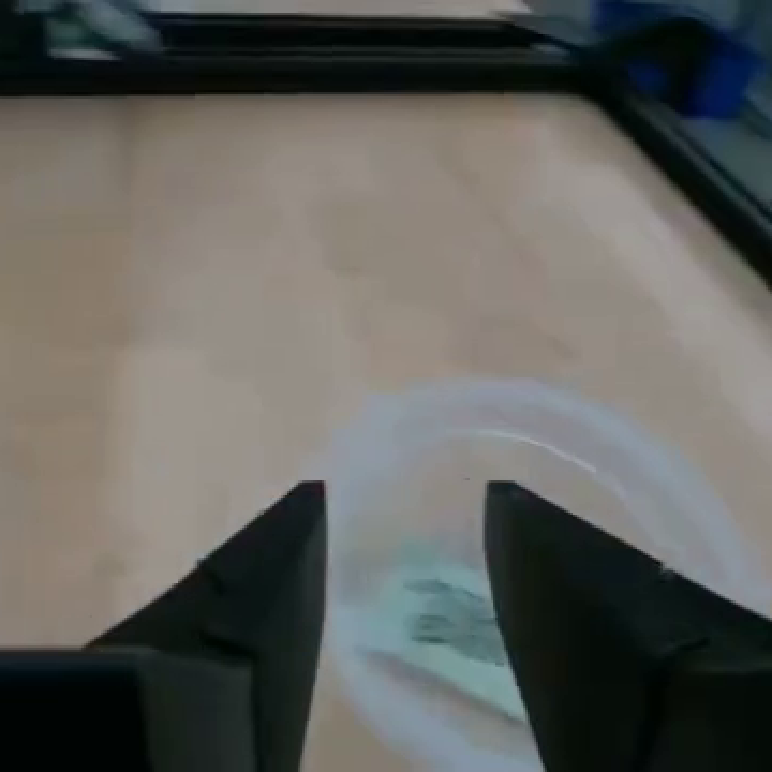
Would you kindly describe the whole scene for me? A dark two-fingered gripper reaches in from the bottom of a blurry view, over a round translucent item with something pale green and dark-marked in it. The pale surface beyond is bordered by black bars at the back and right. Something bright blue sits outside the border in the top right corner.
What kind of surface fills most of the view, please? A light, wood-like tabletop
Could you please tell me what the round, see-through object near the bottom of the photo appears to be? It appears to be a clear plastic container or dish with a round rim.
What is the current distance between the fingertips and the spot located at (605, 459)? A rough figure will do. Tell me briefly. 15 cm away.
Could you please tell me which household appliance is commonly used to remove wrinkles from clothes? An iron
